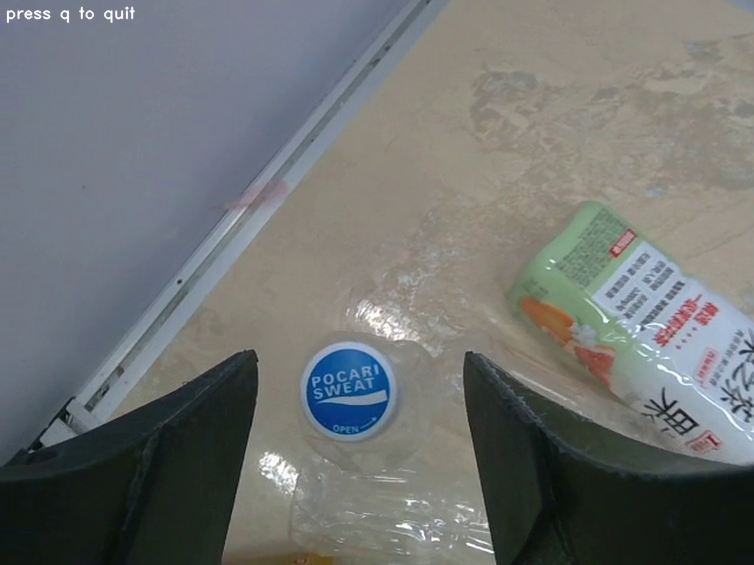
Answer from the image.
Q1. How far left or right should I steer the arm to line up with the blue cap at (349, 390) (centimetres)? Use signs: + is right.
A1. -0.2

